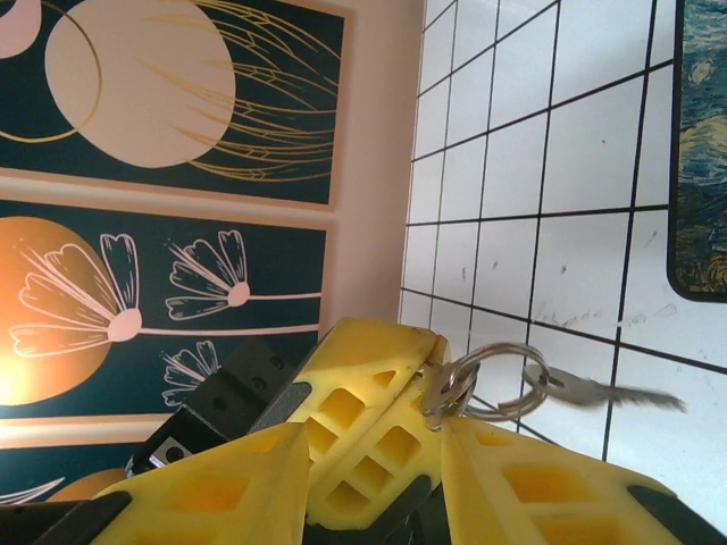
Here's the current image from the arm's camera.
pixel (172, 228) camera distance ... 672 millimeters
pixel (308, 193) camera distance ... 732 millimeters
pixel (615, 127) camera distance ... 347 millimeters
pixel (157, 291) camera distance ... 672 millimeters
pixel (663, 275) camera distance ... 302 millimeters
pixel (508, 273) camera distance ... 463 millimeters
